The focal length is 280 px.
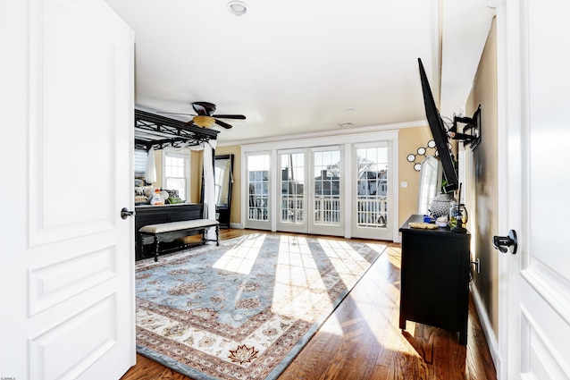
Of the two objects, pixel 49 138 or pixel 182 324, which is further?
pixel 182 324

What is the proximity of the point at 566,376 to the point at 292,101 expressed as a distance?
12.9 feet

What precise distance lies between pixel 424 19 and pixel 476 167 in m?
1.38

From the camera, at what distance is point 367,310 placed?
7.92 ft

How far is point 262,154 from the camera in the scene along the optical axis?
23.6 ft

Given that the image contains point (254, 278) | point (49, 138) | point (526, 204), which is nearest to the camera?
point (526, 204)

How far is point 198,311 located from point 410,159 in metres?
4.72

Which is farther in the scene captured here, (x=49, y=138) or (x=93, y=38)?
(x=93, y=38)

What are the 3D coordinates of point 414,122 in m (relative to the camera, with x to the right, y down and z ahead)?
(2.52, -1.30, 5.34)

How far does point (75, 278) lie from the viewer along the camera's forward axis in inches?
48.8

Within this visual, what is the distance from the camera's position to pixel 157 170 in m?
7.01

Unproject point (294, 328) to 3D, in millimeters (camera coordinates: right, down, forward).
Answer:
(72, 1047, 2080)

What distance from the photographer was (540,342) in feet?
2.44

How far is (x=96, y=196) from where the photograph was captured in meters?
1.36

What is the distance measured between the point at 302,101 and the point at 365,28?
1915 mm

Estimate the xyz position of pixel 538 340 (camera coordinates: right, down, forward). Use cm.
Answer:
(70, 41, 76)

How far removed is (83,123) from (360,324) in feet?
7.32

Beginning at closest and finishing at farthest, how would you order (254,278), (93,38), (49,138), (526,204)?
(526,204)
(49,138)
(93,38)
(254,278)

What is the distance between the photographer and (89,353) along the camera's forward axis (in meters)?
1.31

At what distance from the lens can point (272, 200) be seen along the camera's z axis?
704cm

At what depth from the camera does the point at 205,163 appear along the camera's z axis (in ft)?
17.8

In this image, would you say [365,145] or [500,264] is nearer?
[500,264]

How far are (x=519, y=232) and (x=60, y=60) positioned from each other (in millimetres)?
1869
